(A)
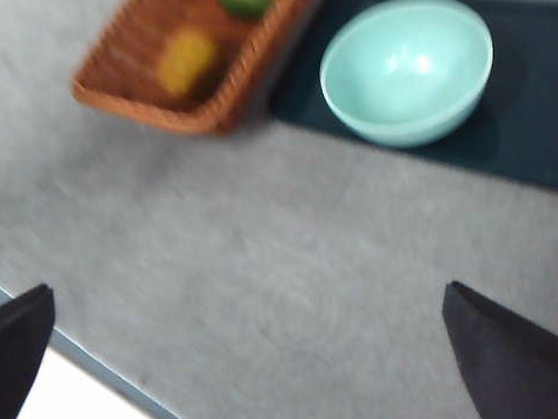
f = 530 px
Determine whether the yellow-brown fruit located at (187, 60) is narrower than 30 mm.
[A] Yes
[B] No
[B]
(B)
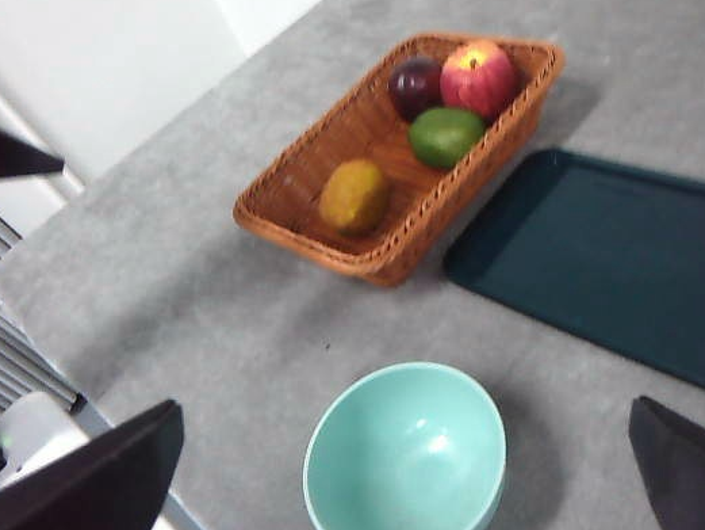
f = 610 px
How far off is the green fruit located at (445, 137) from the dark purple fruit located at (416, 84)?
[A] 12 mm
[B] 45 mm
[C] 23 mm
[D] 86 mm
[D]
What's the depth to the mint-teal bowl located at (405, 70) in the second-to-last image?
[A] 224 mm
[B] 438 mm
[B]
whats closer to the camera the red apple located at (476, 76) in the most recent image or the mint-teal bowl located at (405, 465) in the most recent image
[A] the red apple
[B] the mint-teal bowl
[B]
